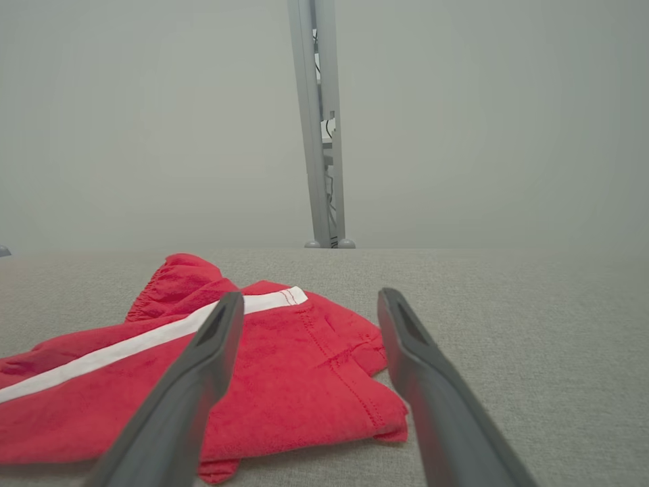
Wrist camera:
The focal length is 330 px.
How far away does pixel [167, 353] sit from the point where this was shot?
20.3 cm
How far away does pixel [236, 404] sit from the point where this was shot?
18.8 cm
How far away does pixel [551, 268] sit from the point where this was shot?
36.5 cm
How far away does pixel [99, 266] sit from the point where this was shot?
44.4 cm
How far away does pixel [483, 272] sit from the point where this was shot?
36.2 cm
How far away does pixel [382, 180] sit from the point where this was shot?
67.1 cm
